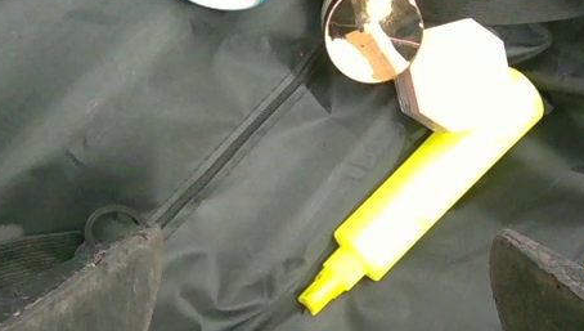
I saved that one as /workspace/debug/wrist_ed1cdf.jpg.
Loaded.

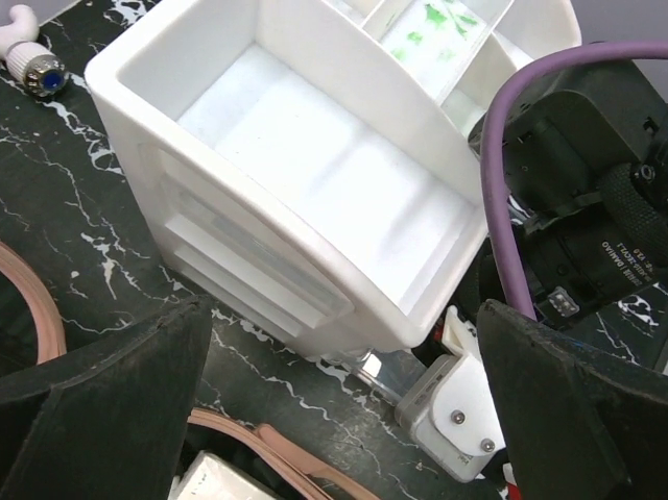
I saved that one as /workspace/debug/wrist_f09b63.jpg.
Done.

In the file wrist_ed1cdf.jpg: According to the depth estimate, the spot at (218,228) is 32 centimeters from the camera.
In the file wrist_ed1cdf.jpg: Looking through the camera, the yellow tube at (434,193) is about 35 centimeters away.
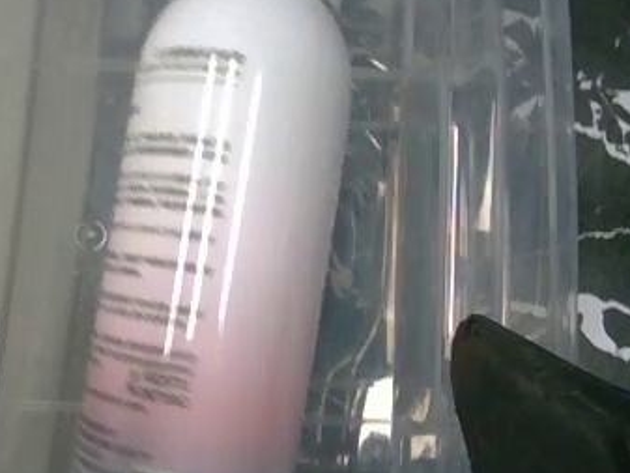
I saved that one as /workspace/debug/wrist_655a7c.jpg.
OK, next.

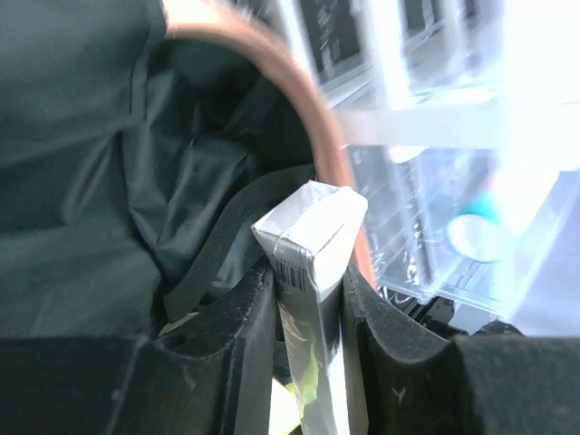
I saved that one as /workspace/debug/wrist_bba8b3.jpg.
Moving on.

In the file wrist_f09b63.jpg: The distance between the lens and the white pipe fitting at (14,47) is 40 centimeters.
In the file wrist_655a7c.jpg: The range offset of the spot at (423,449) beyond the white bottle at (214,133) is 17 centimeters.
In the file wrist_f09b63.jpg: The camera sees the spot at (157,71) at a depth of 19 centimeters.
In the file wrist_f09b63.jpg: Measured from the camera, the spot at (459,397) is 19 centimeters away.
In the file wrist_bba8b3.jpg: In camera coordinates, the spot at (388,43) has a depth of 20 centimeters.
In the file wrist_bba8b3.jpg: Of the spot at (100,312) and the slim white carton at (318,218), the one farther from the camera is the spot at (100,312).
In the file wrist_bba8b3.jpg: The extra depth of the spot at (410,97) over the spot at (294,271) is 9 centimeters.
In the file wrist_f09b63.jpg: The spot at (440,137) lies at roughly 23 centimeters from the camera.
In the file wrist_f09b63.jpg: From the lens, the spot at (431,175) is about 25 centimeters away.
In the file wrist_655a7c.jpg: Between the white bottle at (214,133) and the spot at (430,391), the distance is 20 centimeters.
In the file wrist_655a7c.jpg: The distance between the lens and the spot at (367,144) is 33 centimeters.
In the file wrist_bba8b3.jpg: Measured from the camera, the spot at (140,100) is 20 centimeters away.
